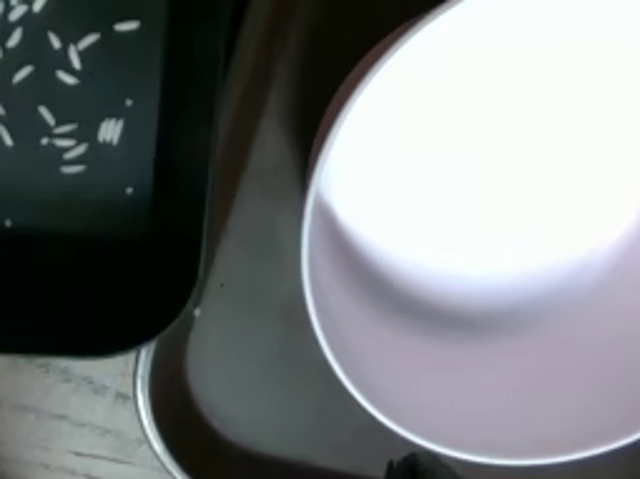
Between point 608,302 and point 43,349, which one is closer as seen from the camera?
point 43,349

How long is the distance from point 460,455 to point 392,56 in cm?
9.8

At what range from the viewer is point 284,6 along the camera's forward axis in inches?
8.19

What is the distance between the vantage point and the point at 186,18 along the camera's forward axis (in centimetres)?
20.0

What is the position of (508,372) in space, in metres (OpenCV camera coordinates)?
(0.049, 0.036, 0.235)

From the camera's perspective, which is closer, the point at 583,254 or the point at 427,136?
the point at 427,136

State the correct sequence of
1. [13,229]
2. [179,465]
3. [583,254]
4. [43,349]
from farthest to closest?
1. [583,254]
2. [179,465]
3. [13,229]
4. [43,349]

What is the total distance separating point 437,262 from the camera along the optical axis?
244 millimetres

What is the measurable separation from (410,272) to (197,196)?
7.8 centimetres

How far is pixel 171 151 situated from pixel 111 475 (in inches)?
4.22

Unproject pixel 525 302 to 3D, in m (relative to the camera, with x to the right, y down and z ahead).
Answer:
(0.057, 0.018, 0.251)

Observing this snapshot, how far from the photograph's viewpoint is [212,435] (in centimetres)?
24.6

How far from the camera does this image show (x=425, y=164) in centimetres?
23.2

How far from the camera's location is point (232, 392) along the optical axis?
0.24 m

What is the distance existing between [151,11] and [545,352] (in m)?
0.14

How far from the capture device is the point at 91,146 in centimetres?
20.8

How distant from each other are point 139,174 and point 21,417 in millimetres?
85

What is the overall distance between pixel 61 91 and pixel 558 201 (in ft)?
0.47

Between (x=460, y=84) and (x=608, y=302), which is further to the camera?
(x=608, y=302)

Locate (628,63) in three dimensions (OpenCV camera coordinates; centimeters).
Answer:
(7.8, -4.6, 22.8)

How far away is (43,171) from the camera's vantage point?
207 millimetres

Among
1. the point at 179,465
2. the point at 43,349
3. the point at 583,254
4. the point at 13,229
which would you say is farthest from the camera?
the point at 583,254

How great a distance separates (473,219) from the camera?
0.793 ft
